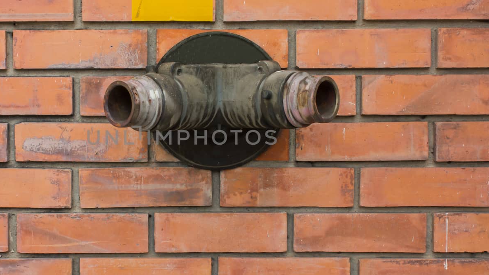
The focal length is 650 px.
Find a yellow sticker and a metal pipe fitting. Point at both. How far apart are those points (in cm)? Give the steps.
Yellow sticker: pixel (172, 1), depth ≈ 107.6 cm
Metal pipe fitting: pixel (221, 97), depth ≈ 99.6 cm
Offset across the image ≈ 17.8 cm
Depth offset = 107.6 - 99.6 = 8.0 cm
Total distance = sqrt(offset across the image^2 + depth offset^2) = sqrt(17.8^2 + 8.0^2) = 19.5 cm
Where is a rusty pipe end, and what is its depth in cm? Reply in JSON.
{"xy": [134, 103], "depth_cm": 86.6}
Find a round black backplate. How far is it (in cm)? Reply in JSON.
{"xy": [234, 140], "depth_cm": 107.4}
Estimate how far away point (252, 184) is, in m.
1.095
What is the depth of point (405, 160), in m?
1.088
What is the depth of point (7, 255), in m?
1.103
